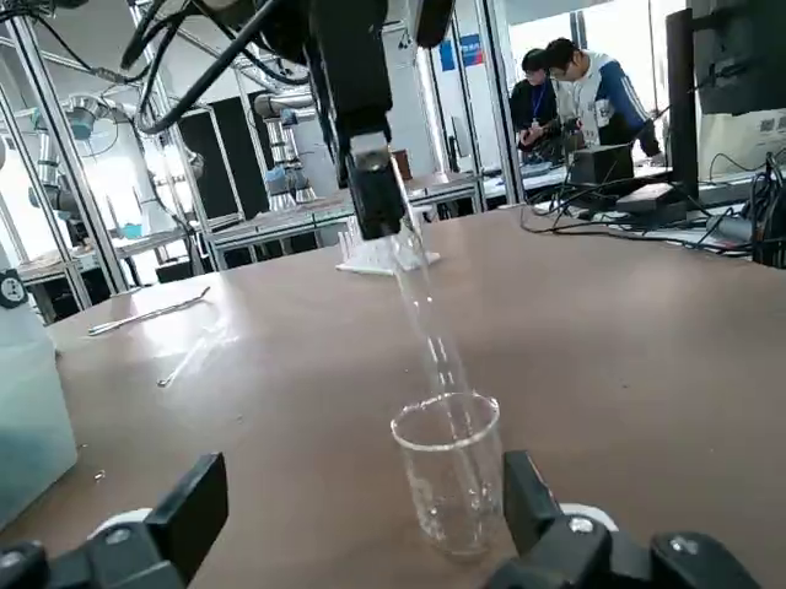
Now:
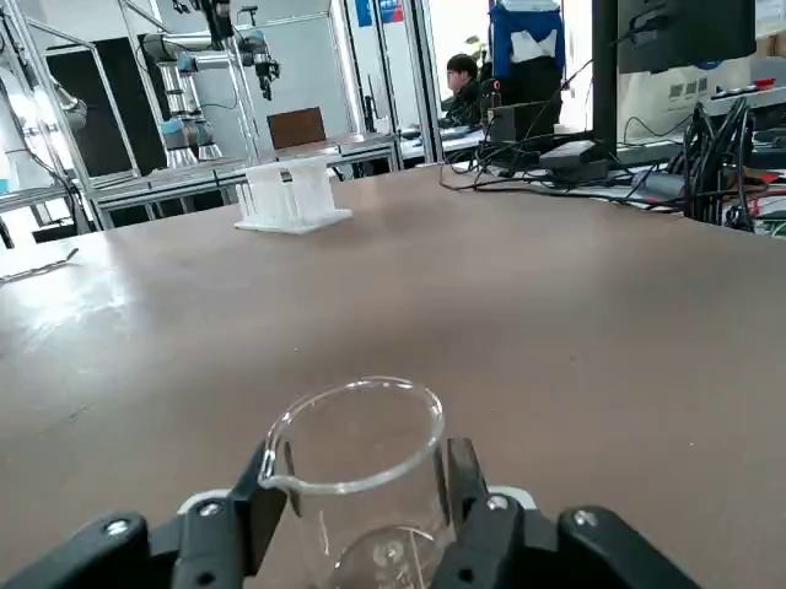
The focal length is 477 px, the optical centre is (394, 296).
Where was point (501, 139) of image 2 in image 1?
[582, 181]
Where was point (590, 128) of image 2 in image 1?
[670, 169]
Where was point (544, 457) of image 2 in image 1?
[594, 456]
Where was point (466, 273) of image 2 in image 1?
[541, 313]
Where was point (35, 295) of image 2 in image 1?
[181, 326]
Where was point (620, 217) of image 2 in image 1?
[691, 261]
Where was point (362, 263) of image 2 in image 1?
[451, 303]
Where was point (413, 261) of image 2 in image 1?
[495, 302]
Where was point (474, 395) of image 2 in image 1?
[543, 412]
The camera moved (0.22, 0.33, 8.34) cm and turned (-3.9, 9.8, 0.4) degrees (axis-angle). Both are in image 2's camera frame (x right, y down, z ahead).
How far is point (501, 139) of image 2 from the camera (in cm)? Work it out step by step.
In image 1: (582, 181)
Lens distortion: small
With the camera's turn undone = (582, 181) rotated by (3.9, -9.8, -0.4) degrees = (495, 152)
Shift in y = 152 - 139 = 13 px
Pixels from centre = 152 - 296 = -144 px
Depth = (focal length * move down - pixels from centre * move ahead) / shift = (477 * 0.33 - (-144) * 8.34) / 13 = (157.41 - (-1200.96)) / 13 = 1358.37 / 13 = 104.5 cm
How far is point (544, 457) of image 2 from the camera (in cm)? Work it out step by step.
In image 1: (594, 456)
Lens distortion: small
With the camera's turn undone = (594, 456) rotated by (3.9, -9.8, -0.4) degrees = (502, 412)
Shift in y = 412 - 457 = -45 px
Pixels from centre = 412 - 296 = 116 px
Depth = (focal length * move down - pixels from centre * move ahead) / shift = (477 * 0.33 - 116 * 8.34) / (-45) = (157.41 - 967.44) / (-45) = -810.03 / (-45) = 18.0 cm
